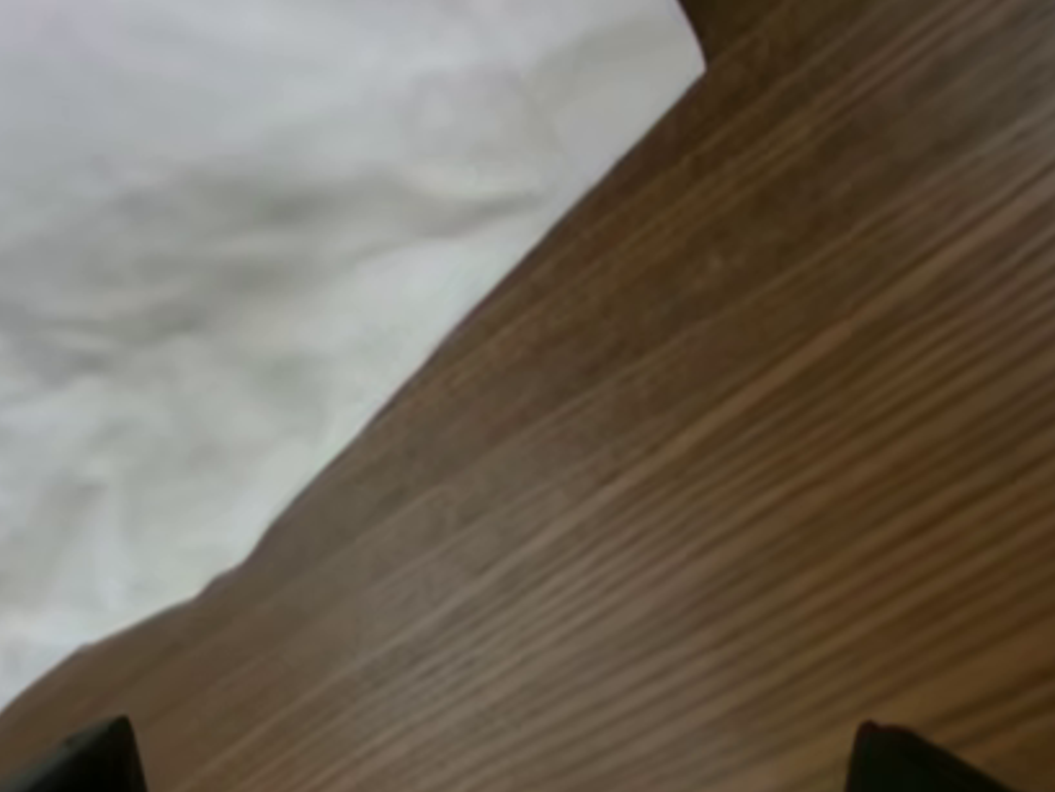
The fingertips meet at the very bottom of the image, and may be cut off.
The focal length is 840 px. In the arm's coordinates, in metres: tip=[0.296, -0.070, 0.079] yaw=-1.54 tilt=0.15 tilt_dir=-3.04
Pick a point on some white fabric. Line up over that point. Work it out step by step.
White fabric: at (112, 223)
Where the gripper would land: (510, 380)
Offset right in the image ≈ -0.073 m
Offset up in the image ≈ 0.032 m
Image right, in the arm's axes = (cos(yaw), sin(yaw)) = (cos(-1.54), sin(-1.54)) = (0.031, -1.000)
Image up, in the arm's axes = (-sin(yaw), cos(yaw)) = (1.000, 0.031)
Move = offset right * image right + offset up * image up = -0.073 * (0.031, -1.000) + 0.032 * (1.000, 0.031) = (0.030, 0.074) m
New position = tip + move = (0.296, -0.070) + (0.030, 0.074) = (0.326, 0.004) m
Length of the move = sqrt(0.030^2 + 0.074^2) = 0.080 m
Already lined up (within 0.02 m)? 0.080 >= 0.02, so no
